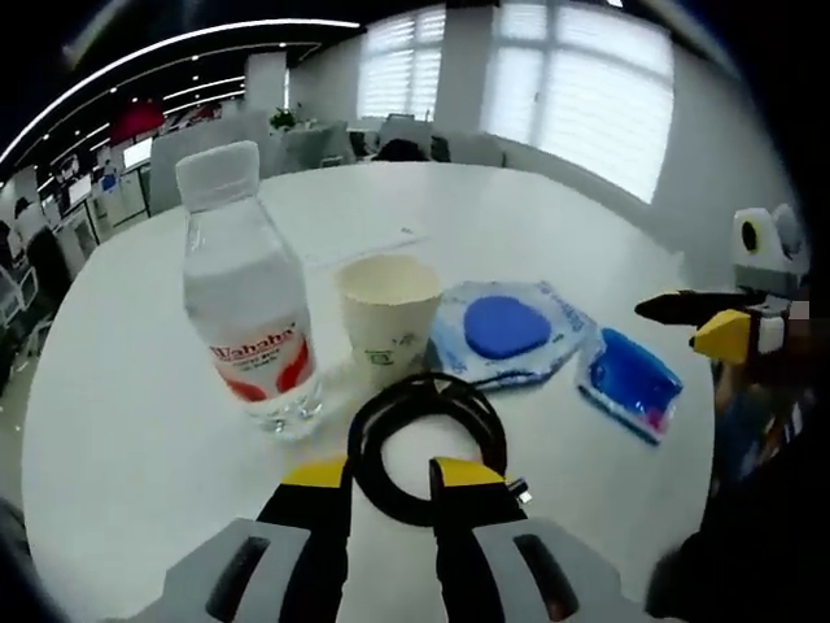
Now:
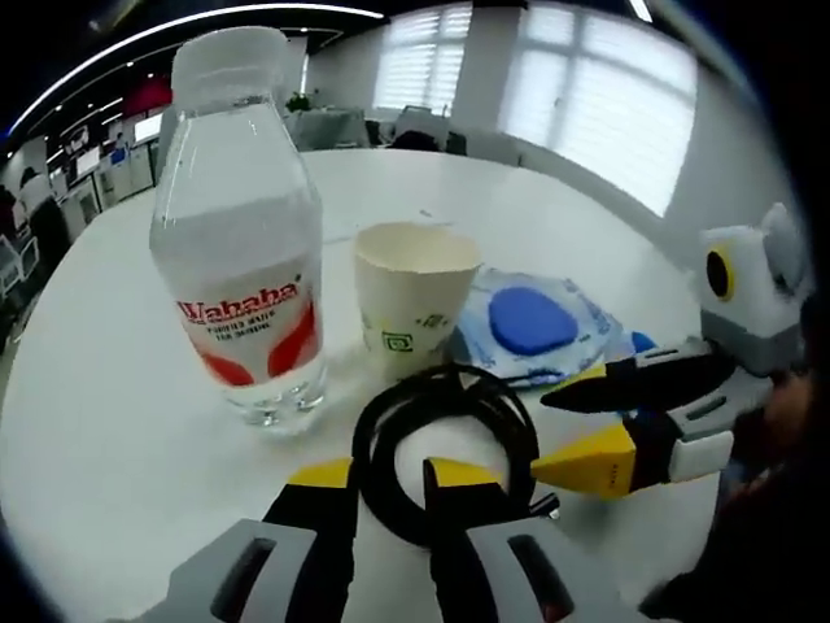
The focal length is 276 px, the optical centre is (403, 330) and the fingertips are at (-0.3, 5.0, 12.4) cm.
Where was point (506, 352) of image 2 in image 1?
[478, 357]
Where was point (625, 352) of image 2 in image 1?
[598, 348]
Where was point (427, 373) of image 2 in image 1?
[407, 380]
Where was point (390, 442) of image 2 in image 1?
[378, 441]
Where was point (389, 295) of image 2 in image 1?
[368, 322]
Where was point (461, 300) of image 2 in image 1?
[429, 321]
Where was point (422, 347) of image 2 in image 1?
[401, 359]
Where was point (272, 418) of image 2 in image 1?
[282, 425]
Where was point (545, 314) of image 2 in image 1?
[517, 319]
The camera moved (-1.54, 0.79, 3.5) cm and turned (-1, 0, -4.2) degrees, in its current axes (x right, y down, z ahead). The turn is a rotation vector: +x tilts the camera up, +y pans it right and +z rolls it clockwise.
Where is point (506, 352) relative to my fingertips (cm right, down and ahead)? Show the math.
In image 1: (478, 357)
Lens distortion: too large to triangulate
Estimated depth ≈ 21.1 cm
Right of the camera ≈ 8.3 cm
Down from the camera ≈ 1.8 cm
From the fingertips = (right, down, depth) − fingertips = (8.3, 1.8, 21.1) − (-0.3, 5.0, 12.4) = (8.6, -3.2, 8.7) cm
Between the fingers? no
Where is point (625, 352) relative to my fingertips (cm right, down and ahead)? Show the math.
In image 1: (598, 348)
Lens distortion: too large to triangulate
Estimated depth ≈ 20.0 cm
Right of the camera ≈ 21.3 cm
Down from the camera ≈ 2.1 cm
From the fingertips = (right, down, depth) − fingertips = (21.3, 2.1, 20.0) − (-0.3, 5.0, 12.4) = (21.6, -2.9, 7.6) cm
Between the fingers? no
